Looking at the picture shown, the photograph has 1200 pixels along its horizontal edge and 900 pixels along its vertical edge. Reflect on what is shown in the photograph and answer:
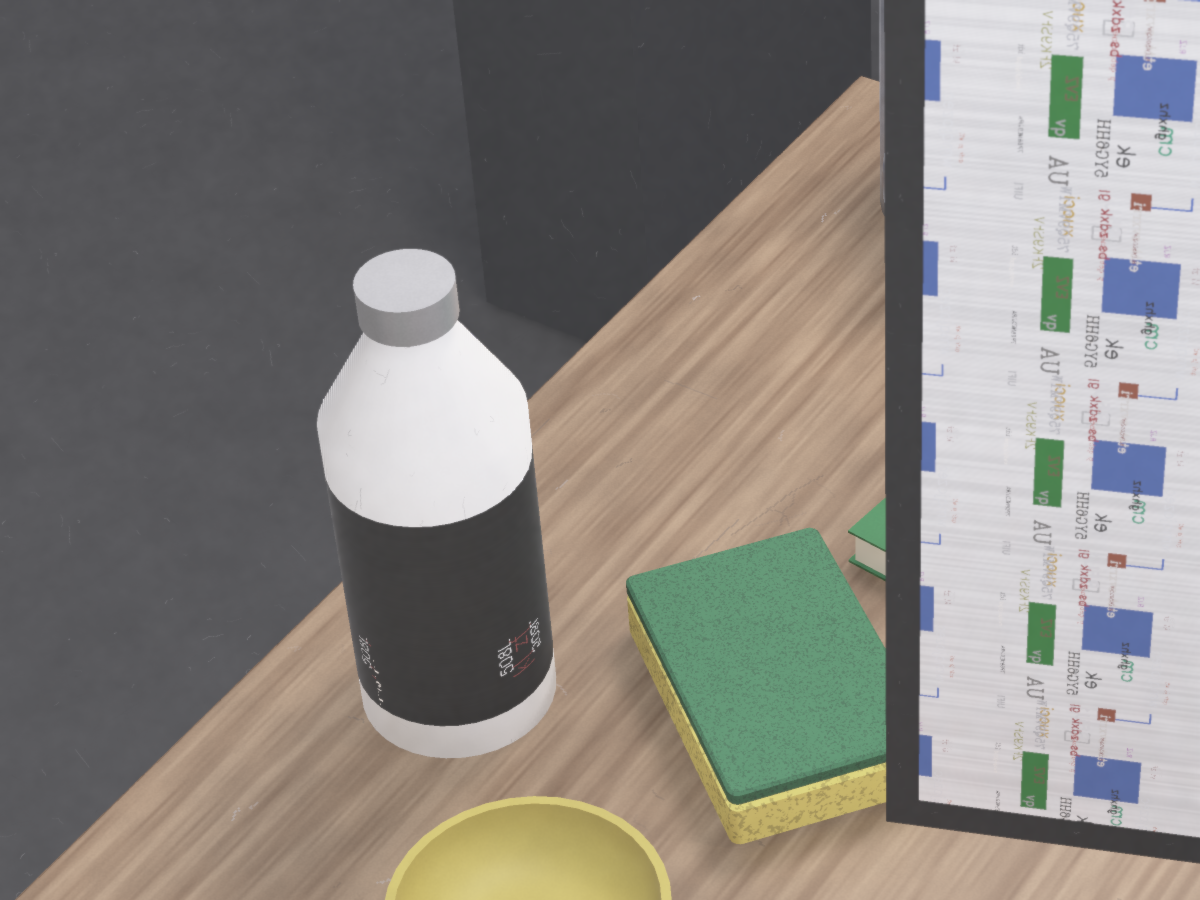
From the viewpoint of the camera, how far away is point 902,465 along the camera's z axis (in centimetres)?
73.4

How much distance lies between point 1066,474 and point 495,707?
0.952 ft

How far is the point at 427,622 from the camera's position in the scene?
3.059 ft

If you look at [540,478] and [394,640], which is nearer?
[394,640]

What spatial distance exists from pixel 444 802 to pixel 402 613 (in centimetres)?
6.8

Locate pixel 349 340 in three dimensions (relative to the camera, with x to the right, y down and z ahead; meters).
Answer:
(-0.202, -0.088, 2.443)

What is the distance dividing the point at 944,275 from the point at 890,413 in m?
0.046

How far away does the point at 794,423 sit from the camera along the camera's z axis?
3.561 feet

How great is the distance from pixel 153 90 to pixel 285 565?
65.6cm

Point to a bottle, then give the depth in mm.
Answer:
(436, 520), 905 mm

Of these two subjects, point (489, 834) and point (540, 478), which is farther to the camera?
point (540, 478)

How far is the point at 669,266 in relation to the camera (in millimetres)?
1159

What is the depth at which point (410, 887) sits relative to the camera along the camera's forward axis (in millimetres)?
911

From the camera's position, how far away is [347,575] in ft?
3.090

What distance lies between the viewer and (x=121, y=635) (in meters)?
2.203

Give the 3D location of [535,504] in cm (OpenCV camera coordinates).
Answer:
(-2.0, 1.7, 93.7)

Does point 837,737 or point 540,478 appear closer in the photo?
point 837,737

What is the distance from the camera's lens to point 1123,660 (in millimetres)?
759
